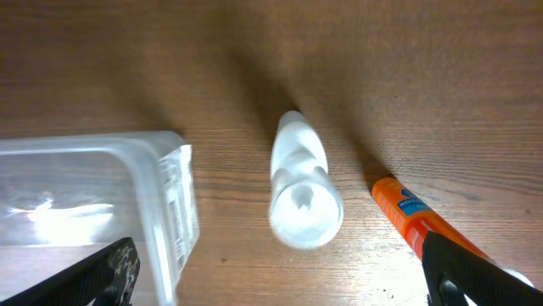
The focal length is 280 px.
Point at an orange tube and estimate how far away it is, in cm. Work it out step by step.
Location: (413, 218)
Edges: (411, 246), (437, 215)
Size in the image = √((437 − 411)² + (246 − 215)²) = 40 px
Physical size ≈ 2.6 cm
Distance = focal length × physical size / size in the image = 280 × 2.6 / 40 = 18.2 cm
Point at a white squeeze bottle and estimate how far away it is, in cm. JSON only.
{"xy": [306, 207], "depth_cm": 13.2}
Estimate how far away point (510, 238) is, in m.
0.256
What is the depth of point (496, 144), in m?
0.237
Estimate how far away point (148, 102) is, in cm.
24.5
